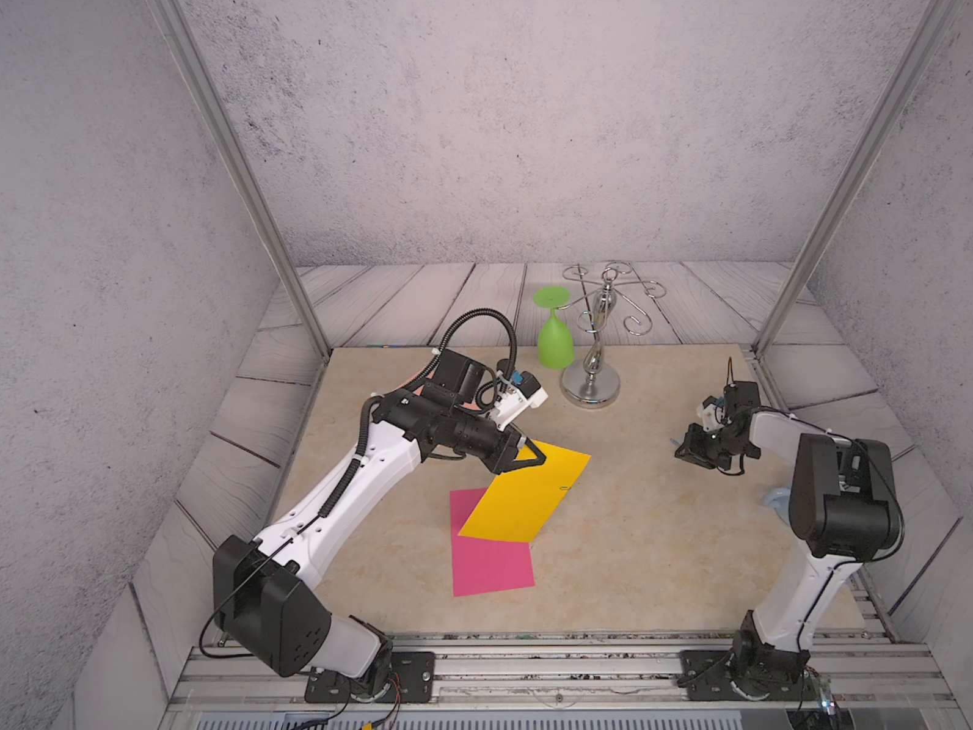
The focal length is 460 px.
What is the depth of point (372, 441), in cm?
51.6
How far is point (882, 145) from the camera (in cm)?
84.9
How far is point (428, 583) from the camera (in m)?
0.850
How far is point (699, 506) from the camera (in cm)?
94.6
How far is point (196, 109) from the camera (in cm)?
79.5
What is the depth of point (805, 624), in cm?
60.2
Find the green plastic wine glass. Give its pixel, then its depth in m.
(555, 351), 1.016 m
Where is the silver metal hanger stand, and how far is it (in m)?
(616, 281), 0.925 m
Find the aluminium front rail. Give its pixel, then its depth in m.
(556, 678), 0.758 m
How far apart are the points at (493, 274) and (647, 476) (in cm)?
58.2
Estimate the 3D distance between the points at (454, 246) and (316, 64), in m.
0.404
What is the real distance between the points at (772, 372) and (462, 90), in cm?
101.5
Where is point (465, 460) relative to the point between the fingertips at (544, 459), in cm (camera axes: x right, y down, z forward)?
-11.7, -0.7, -5.1
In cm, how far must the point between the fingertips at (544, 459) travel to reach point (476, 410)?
14.2
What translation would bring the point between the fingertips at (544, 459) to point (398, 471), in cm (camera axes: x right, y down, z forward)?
-17.5, -2.0, -20.2
